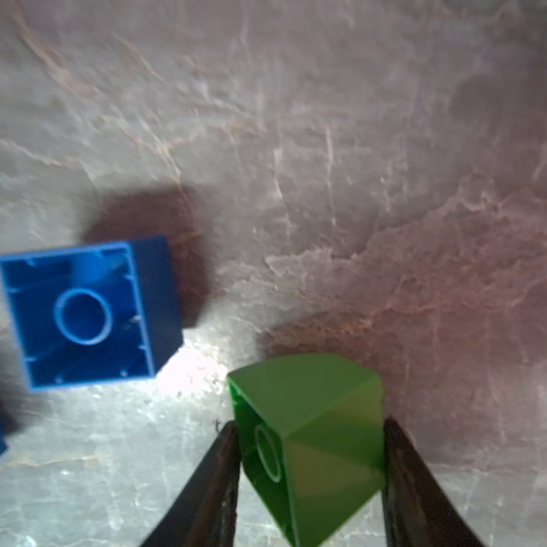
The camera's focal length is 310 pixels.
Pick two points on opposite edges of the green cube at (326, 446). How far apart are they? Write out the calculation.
True size ≈ 4.1 cm
Opposite edges: (243, 462), (383, 436)
Size in pixels = √((383 − 243)² + (462 − 436)²) = 142 px
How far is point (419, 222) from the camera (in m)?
0.09
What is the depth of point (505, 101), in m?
0.09
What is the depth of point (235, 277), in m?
0.10
